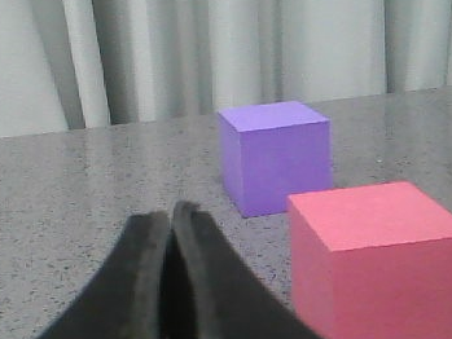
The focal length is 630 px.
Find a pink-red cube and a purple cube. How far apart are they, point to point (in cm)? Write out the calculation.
Pink-red cube: at (384, 264), depth ≈ 24.8 cm
Purple cube: at (275, 145), depth ≈ 41.0 cm
Difference across the image ≈ 3.9 cm
Depth difference = 41.0 - 24.8 = 16.2 cm
Distance = √(difference across the image² + depth difference²) = √(3.9² + 16.2²) = 16.7 cm
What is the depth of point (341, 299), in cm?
25.0
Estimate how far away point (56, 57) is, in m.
0.669
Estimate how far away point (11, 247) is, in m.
0.407
